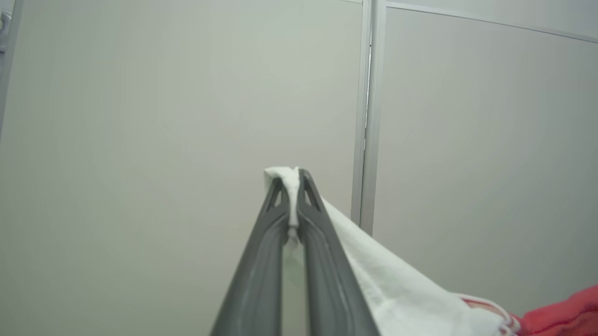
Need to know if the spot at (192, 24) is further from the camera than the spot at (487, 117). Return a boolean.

false

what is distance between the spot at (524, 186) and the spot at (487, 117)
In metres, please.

0.275 metres

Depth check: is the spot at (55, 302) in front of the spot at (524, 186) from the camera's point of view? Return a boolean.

true

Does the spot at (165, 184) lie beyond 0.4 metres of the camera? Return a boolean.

true

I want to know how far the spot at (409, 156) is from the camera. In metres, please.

0.681 metres

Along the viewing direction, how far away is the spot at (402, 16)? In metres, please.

0.656 metres

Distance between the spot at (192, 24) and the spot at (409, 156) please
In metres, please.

0.709 metres

